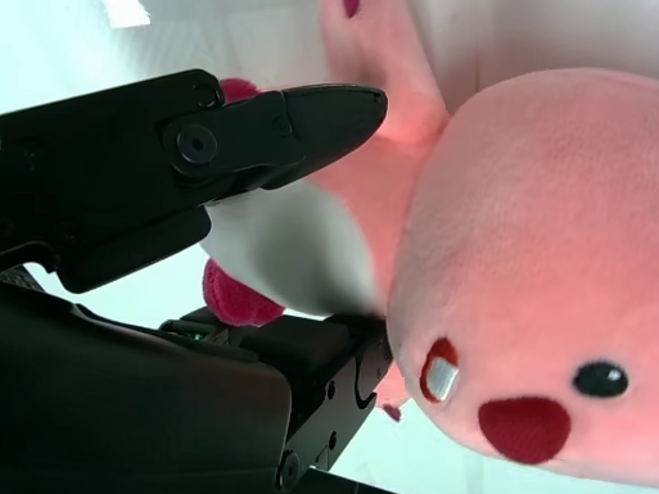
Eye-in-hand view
Estimate the depth separation of the point at <234, 59> relative to the point at <141, 476>.
A: 11.7cm
B: 5.4cm
A
Can you measure the point at <141, 476> to the point at <578, 5>?
A: 14.7cm
B: 2.2cm
C: 4.1cm
D: 7.7cm
A
Which of these two is further from the camera: the point at <66, 89>, the point at <220, 54>?
A: the point at <66, 89>
B: the point at <220, 54>
A
What's the depth to the point at <578, 5>?
A: 13.5cm
B: 24.3cm
C: 4.1cm
D: 7.5cm
A
I need the actual distance from the point at <100, 226> to the point at <66, 89>, not the on-screen one.
A: 18.5cm
B: 11.9cm
A
What's the distance from my viewpoint to the point at <154, 436>?
A: 6.4cm
B: 9.0cm
C: 12.7cm
A
Depth estimate for the point at <100, 226>, please.
A: 7.3cm
B: 19.5cm
C: 12.0cm
A
